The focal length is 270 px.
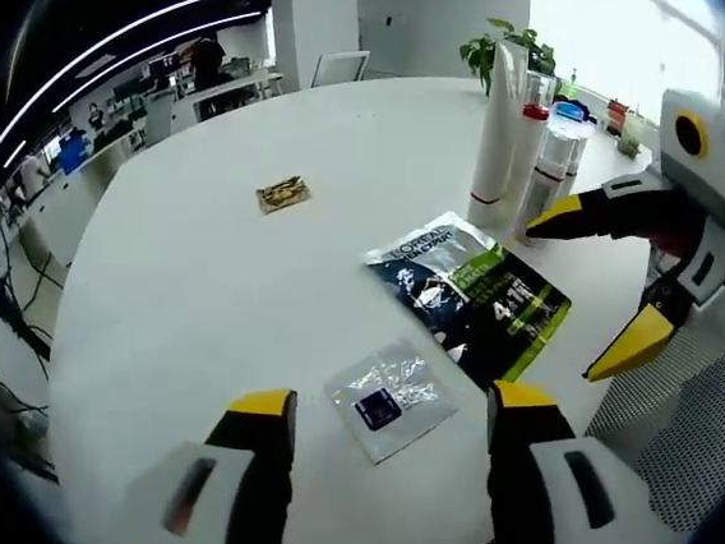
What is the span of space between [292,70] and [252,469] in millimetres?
3039

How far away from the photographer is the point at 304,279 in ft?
0.753

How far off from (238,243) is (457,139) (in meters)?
0.414

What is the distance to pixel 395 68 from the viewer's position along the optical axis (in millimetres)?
2592

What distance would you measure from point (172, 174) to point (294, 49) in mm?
2468

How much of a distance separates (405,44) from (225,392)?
348.6cm

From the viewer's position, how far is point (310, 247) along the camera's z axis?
0.256 meters

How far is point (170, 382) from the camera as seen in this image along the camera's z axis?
16.3cm

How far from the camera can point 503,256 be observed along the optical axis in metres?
0.228

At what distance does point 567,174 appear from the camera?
0.188 metres

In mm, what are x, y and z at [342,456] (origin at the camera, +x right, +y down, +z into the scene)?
(-14, 111, 135)

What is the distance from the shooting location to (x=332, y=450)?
138 millimetres

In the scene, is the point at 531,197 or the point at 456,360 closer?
the point at 456,360

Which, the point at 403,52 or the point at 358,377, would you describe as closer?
the point at 358,377

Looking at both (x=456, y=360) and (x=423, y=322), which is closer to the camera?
(x=456, y=360)

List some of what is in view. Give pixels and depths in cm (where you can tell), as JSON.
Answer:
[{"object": "small clear sachet", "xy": [388, 400]}, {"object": "white table", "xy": [220, 291], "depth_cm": 22.4}, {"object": "potted plant", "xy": [480, 55], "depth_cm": 66.0}, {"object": "small gold packet", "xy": [282, 194], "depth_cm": 32.4}, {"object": "tall white tube", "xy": [497, 138], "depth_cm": 18.9}]

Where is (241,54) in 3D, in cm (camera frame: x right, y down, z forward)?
(-230.7, -394.3, 334.9)

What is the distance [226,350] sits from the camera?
18.5cm
